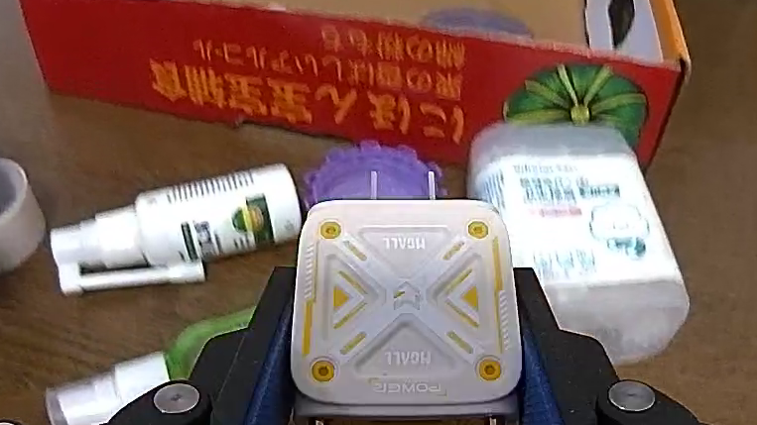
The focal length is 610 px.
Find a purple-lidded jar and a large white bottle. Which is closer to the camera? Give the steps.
Purple-lidded jar: pixel (364, 172), depth ≈ 23.7 cm
Large white bottle: pixel (570, 232), depth ≈ 18.6 cm
Comparison: 18.6 < 23.7
Closer to the camera: large white bottle
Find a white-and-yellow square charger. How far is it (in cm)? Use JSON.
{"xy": [402, 282], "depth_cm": 10.4}
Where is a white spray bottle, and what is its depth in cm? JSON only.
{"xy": [205, 218], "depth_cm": 20.9}
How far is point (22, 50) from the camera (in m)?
0.350
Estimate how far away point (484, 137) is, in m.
0.226
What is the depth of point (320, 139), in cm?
28.5
